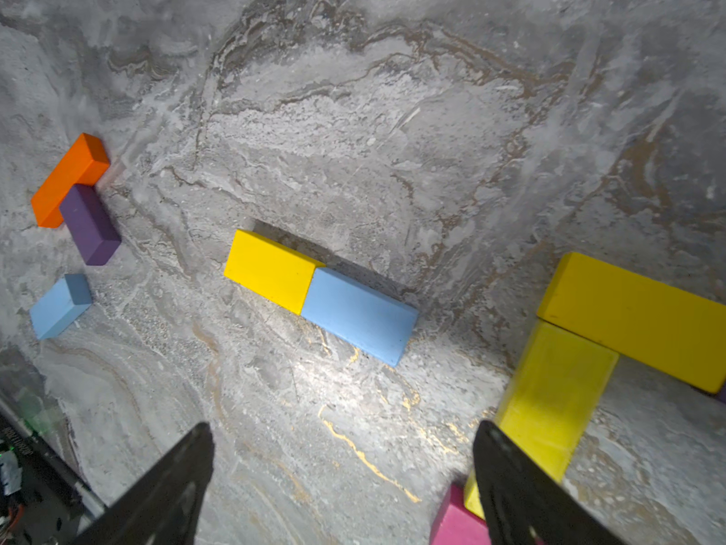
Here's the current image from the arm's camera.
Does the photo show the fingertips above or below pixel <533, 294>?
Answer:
Below.
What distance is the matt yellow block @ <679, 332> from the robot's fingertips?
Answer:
13.2 centimeters.
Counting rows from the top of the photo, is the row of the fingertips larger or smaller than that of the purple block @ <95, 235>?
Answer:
Larger.
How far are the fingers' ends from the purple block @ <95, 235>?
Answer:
26.2 centimeters.
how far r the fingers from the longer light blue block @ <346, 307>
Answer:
7.6 centimeters.
